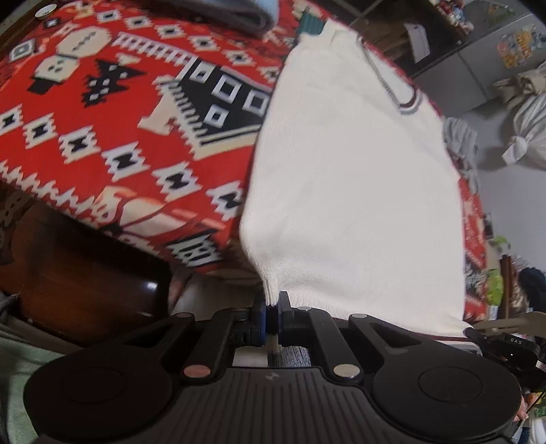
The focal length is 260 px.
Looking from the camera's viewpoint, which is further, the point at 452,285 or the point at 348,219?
the point at 452,285

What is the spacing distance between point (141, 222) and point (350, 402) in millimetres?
163

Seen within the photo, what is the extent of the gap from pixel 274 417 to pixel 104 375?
0.148ft

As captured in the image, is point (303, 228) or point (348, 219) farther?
point (348, 219)

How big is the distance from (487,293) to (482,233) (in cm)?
15.7

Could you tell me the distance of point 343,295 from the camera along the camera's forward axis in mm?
204

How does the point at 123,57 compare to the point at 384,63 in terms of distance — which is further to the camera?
the point at 384,63

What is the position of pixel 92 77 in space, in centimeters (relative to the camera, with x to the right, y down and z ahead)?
(-15.8, -14.1, 14.6)

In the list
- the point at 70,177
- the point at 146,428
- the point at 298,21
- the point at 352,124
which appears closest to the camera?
the point at 146,428

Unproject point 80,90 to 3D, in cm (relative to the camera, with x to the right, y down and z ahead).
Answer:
(-16.2, -12.4, 13.9)

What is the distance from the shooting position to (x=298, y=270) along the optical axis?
18.6 centimetres

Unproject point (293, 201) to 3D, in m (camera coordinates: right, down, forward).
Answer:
(0.016, -0.029, 0.201)

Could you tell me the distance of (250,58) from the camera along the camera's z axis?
233 mm

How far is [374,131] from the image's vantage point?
29.7 cm

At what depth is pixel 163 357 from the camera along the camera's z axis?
0.210 ft

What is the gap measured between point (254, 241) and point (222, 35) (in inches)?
9.78

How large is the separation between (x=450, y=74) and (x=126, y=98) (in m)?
1.902

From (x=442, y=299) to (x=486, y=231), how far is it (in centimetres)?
136.4

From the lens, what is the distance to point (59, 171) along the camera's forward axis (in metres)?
0.129

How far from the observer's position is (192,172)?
0.180 m

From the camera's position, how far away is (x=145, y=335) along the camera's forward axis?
80 mm

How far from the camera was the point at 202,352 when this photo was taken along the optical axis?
6.9 cm

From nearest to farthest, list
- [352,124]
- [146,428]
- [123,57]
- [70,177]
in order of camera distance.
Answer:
[146,428] → [70,177] → [123,57] → [352,124]
